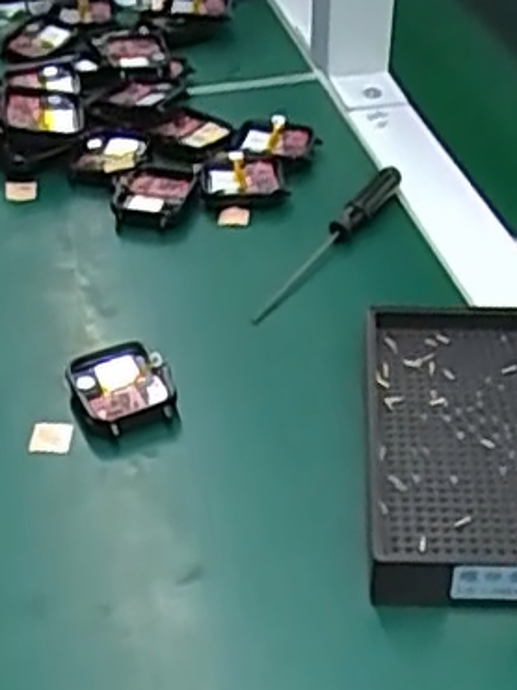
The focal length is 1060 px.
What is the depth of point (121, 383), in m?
0.430
